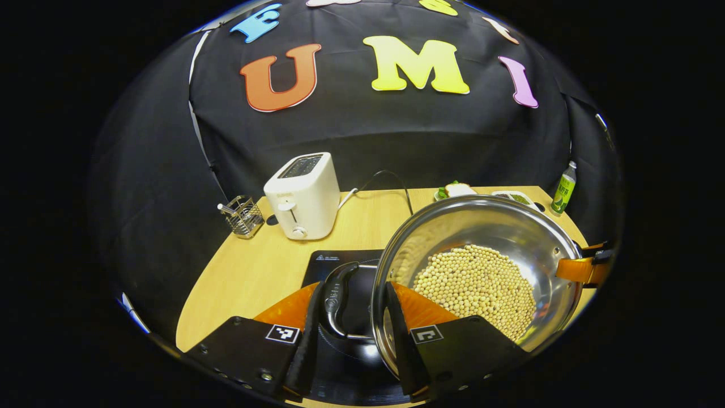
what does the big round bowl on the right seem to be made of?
it looks like shiny metal, probably stainless steel.
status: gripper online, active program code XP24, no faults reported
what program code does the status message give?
the active program code is XP24.
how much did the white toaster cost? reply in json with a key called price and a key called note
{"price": null, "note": "can't tell the price from the photo"}
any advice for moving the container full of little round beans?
keep it level and move it slowly so the beans don't spill out.
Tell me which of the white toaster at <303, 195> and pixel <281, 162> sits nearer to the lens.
The white toaster at <303, 195>.
